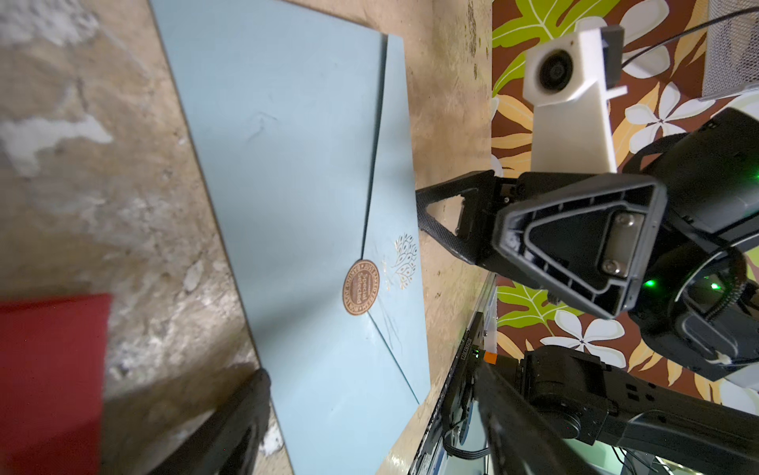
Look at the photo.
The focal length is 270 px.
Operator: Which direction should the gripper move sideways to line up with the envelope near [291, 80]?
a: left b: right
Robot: a
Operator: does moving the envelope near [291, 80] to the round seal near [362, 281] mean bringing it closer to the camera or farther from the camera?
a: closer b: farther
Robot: b
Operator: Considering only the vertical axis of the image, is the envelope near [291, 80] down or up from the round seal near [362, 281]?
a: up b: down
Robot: a
